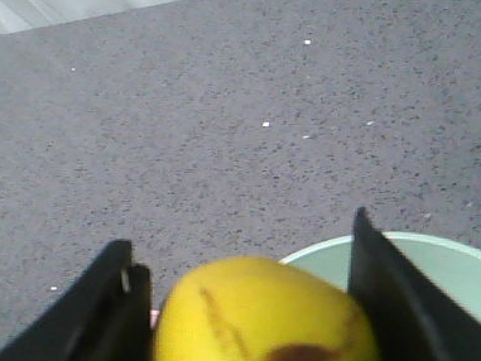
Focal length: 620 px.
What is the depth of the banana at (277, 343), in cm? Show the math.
Real span: about 2.7 cm
Opposite edges: (153, 343), (375, 343)
Span in the image = 375 - 153 = 222 px
Distance = focal length * real span / span in the image = 620 * 2.7 / 222 = 7.5 cm
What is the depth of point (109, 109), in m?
0.67
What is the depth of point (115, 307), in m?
0.09
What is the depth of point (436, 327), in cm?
7.6
